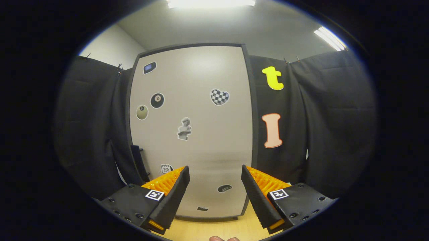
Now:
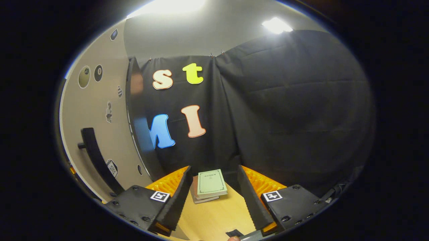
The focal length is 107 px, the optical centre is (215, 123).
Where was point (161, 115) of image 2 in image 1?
hidden
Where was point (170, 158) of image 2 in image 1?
hidden
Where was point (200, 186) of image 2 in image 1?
hidden
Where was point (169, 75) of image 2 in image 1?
hidden
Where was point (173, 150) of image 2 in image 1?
hidden
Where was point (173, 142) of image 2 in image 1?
hidden
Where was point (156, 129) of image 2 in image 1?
hidden
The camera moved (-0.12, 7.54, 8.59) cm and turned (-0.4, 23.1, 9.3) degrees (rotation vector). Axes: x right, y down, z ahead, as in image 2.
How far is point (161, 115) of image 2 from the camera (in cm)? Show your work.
Same point in image 1: hidden, so can't triangulate
Estimated depth ~ 79.6 cm
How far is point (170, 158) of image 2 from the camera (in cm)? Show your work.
Same point in image 1: hidden, so can't triangulate
Estimated depth ~ 81.6 cm
